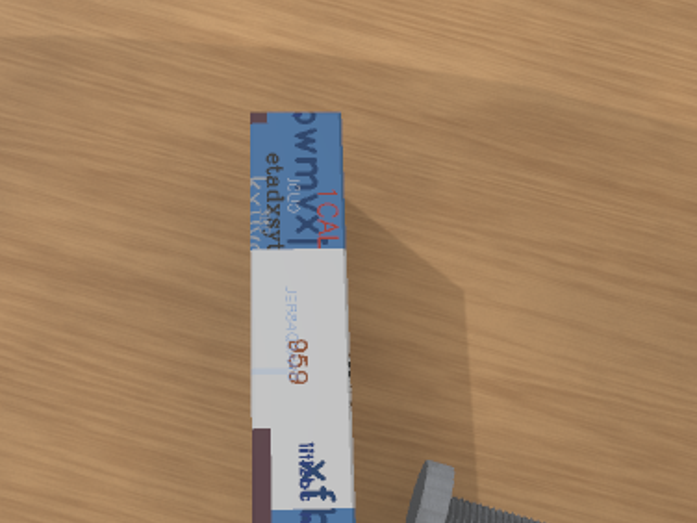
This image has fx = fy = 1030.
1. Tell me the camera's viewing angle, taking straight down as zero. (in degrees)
20
